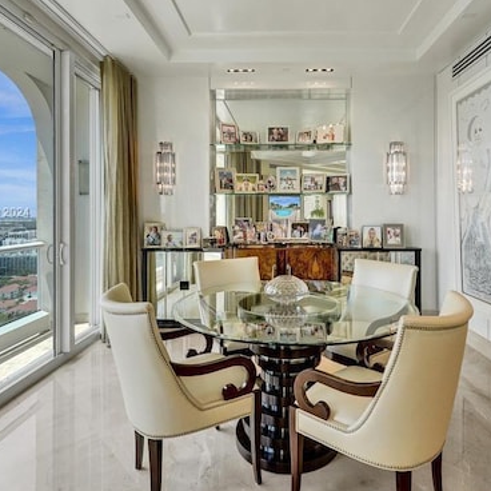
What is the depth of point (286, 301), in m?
2.455
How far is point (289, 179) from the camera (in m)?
4.656
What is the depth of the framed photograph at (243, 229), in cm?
461.3
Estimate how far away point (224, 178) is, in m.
4.605
